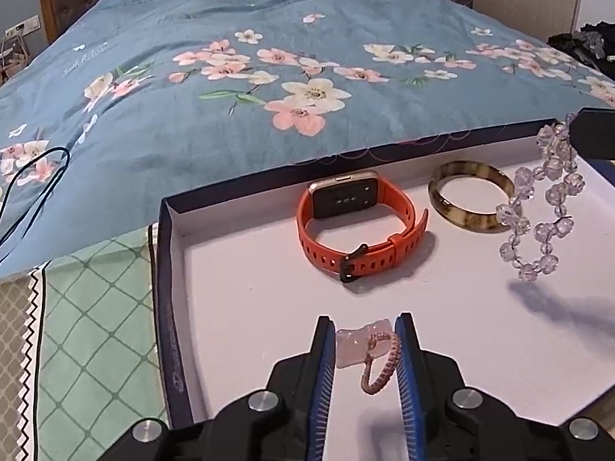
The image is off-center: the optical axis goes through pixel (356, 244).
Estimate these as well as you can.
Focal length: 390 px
Report x, y, z in meters for the orange watch, relative to the camera, with axes x forward, y right, z up.

[0.224, -0.016, 0.019]

